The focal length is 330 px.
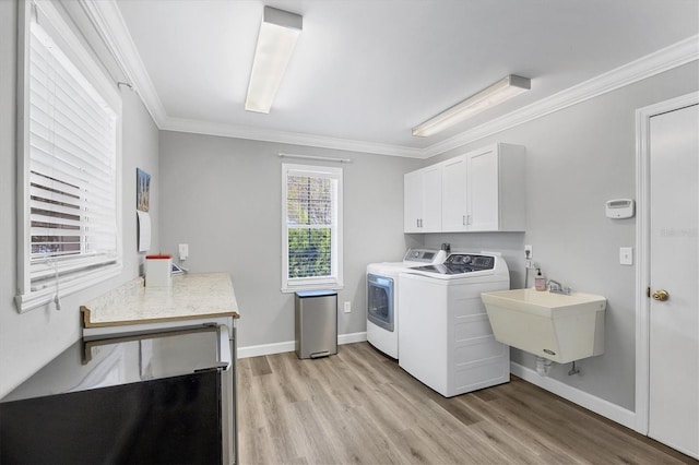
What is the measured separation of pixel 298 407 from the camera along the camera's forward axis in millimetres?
2535

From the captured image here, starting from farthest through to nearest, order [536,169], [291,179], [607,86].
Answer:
[291,179] → [536,169] → [607,86]

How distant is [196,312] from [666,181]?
290 centimetres

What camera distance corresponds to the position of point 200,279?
2754 mm

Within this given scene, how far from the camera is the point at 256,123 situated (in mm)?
3447

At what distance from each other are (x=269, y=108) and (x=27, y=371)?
2336mm

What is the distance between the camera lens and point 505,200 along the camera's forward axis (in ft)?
9.58

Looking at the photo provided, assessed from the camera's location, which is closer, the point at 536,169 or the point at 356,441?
the point at 356,441

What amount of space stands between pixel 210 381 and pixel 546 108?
3.19 meters

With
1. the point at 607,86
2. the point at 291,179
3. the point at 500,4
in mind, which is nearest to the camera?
the point at 500,4

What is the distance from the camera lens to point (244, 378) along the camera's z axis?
304 cm

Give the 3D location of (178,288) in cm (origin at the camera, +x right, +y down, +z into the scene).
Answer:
(-118, 39, 225)

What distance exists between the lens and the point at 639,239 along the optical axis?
7.22 feet

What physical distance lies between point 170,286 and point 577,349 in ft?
9.60

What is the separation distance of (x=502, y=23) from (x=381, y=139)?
2232 mm

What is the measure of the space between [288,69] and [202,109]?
1.20m

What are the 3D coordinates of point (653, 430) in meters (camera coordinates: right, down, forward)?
(1.98, 1.29, 2.12)

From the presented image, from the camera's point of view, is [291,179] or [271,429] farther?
[291,179]

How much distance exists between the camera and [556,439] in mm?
2123

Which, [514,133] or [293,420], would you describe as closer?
[293,420]

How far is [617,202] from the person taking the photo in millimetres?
2318

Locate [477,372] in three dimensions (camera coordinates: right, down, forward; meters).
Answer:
(1.11, 1.21, 2.81)

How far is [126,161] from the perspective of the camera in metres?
2.13
